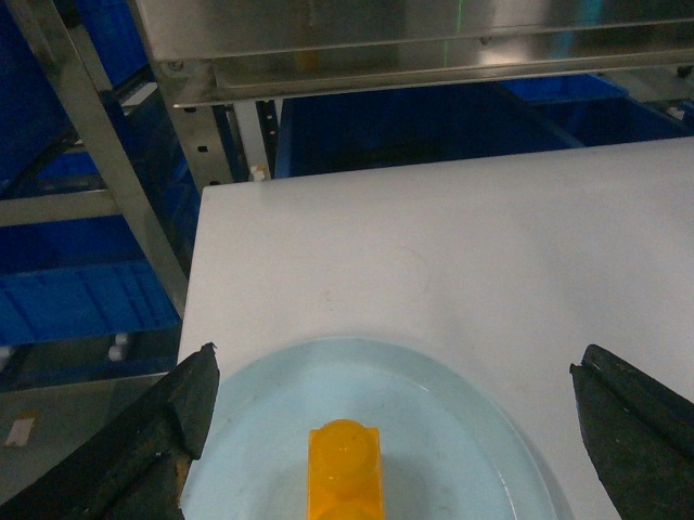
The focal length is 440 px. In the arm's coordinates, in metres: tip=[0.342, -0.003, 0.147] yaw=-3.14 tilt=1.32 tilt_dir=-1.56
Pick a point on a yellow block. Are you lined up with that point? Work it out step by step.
Yellow block: at (345, 475)
Going straight down, the gripper lands at: (391, 502)
Error right in the image: about -0.017 m
Error up in the image: about 0.006 m
Image right, in the arm's axes = (cos(yaw), sin(yaw)) = (cos(-3.14), sin(-3.14)) = (-1.000, -0.002)
Image up, in the arm's axes = (-sin(yaw), cos(yaw)) = (0.002, -1.000)
Move = error right * image right + error up * image up = -0.017 * (-1.000, -0.002) + 0.006 * (0.002, -1.000) = (0.017, -0.006) m
Goal = tip + move = (0.342, -0.003) + (0.017, -0.006) = (0.359, -0.009) m
Length of the move = sqrt(0.017^2 + (-0.006)^2) = 0.018 m
Lined up (within 0.02 m)? 0.018 < 0.02, so yes
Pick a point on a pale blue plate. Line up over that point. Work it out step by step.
Pale blue plate: at (476, 395)
Going straight down, the gripper lands at: (391, 502)
Error right in the image: about 0.050 m
Error up in the image: about 0.060 m
Image right, in the arm's axes = (cos(yaw), sin(yaw)) = (cos(-3.14), sin(-3.14)) = (-1.000, -0.002)
Image up, in the arm's axes = (-sin(yaw), cos(yaw)) = (0.002, -1.000)
Move = error right * image right + error up * image up = 0.050 * (-1.000, -0.002) + 0.060 * (0.002, -1.000) = (-0.050, -0.060) m
Goal = tip + move = (0.342, -0.003) + (-0.050, -0.060) = (0.292, -0.063) m
Length of the move = sqrt((-0.050)^2 + (-0.060)^2) = 0.078 m
Lined up before the move (within 0.02 m)? 0.078 >= 0.02, so no
